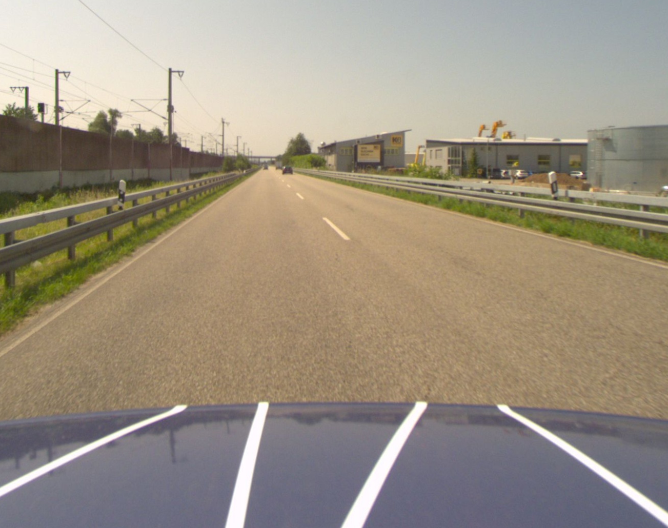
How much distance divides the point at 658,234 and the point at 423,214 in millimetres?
7462

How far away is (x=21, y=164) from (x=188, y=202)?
701 centimetres

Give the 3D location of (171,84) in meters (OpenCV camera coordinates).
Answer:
(-17.35, -18.70, 45.14)

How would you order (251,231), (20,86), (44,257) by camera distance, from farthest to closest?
(20,86) → (251,231) → (44,257)

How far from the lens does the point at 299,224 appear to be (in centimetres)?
1301

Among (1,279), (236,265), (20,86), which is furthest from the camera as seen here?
(20,86)

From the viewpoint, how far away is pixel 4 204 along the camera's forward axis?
14.3 meters

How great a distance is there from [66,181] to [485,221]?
19.4 meters

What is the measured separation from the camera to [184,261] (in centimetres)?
820

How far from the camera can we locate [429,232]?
11.4 m

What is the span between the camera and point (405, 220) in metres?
13.7

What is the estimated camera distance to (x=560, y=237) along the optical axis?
10108mm

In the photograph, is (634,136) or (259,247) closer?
(259,247)

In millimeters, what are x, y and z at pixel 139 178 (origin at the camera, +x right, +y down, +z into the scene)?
(-15432, -6441, 34194)

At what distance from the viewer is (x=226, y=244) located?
985 centimetres

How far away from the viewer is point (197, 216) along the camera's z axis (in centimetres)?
1524

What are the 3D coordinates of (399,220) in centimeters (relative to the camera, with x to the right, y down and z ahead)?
(173, -128, 1370)

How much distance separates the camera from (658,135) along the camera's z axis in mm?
53731

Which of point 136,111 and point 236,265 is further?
point 136,111

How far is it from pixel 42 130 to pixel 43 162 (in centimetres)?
145

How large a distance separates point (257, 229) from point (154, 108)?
40.8 meters

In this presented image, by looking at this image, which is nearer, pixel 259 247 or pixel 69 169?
pixel 259 247

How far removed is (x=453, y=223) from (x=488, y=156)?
74.6m
